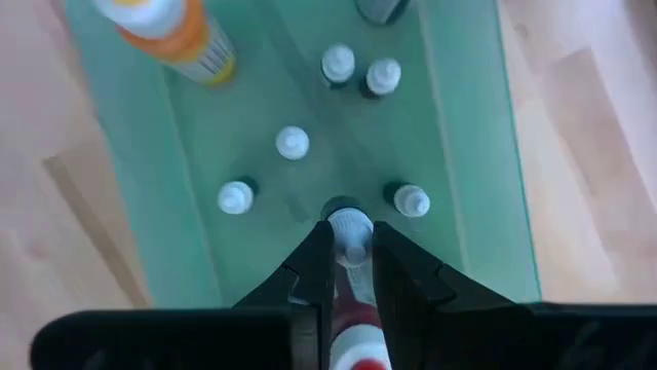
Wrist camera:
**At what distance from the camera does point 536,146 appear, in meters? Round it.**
0.23 meters.

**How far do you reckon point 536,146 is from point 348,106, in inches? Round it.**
5 inches.

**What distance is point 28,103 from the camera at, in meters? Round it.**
0.20 meters.

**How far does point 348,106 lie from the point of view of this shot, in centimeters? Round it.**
22 centimeters.

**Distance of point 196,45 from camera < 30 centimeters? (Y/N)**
Y.

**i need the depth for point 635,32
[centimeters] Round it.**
22 centimeters.

